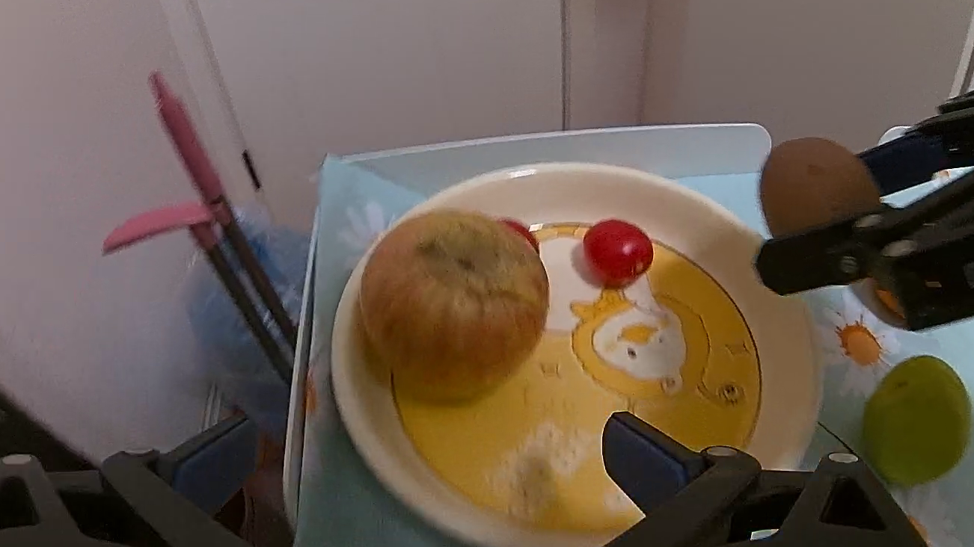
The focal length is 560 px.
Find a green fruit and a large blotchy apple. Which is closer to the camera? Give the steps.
Green fruit: at (895, 445), depth ≈ 15.7 cm
Large blotchy apple: at (455, 290), depth ≈ 18.6 cm
Depths: 15.7 < 18.6
Closer to the camera: green fruit
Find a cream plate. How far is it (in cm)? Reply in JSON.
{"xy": [699, 350], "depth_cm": 22.8}
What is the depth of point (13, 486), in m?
0.07
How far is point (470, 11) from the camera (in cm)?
105.3
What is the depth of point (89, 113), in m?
0.74
